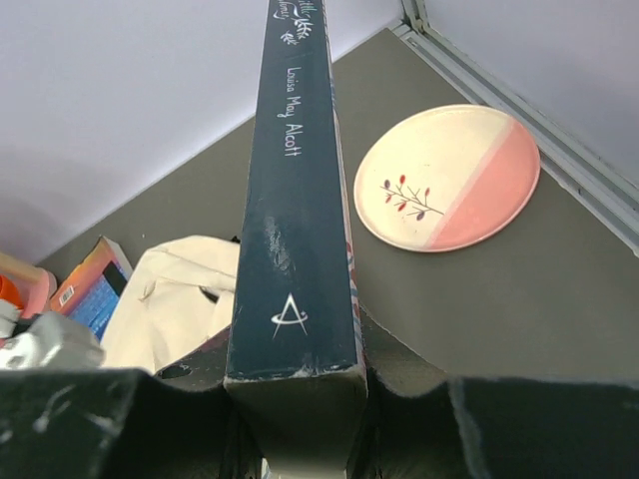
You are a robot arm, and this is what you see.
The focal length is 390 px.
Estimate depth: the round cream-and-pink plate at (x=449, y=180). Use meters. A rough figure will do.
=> Looks like 0.46 m.
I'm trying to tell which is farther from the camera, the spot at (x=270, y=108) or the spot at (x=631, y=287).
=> The spot at (x=631, y=287) sits farther back.
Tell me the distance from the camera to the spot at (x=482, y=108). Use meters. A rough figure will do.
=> Looks like 0.48 m.
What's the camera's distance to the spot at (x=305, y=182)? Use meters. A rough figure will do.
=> About 0.08 m.
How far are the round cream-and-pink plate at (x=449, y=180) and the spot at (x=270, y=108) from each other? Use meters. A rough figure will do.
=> I get 0.39 m.
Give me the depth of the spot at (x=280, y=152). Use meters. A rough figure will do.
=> Roughly 0.09 m from the viewpoint.
